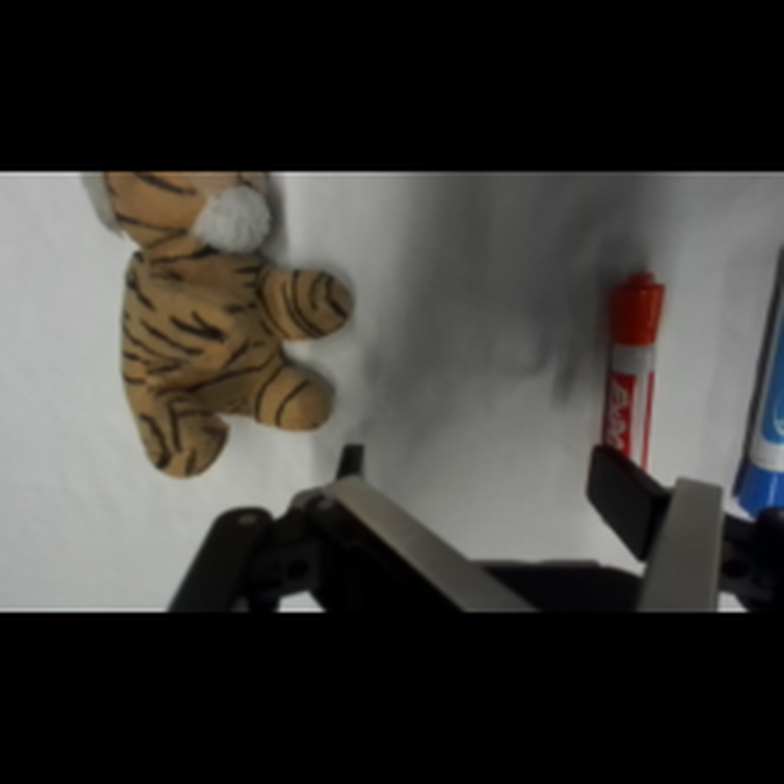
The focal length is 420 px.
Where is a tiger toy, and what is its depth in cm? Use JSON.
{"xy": [208, 323], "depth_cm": 14.1}
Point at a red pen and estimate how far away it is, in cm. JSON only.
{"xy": [635, 309], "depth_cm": 18.1}
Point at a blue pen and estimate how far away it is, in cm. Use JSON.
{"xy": [764, 474], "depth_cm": 20.3}
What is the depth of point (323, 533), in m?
0.101
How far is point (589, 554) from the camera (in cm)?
24.0
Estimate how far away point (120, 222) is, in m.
0.159
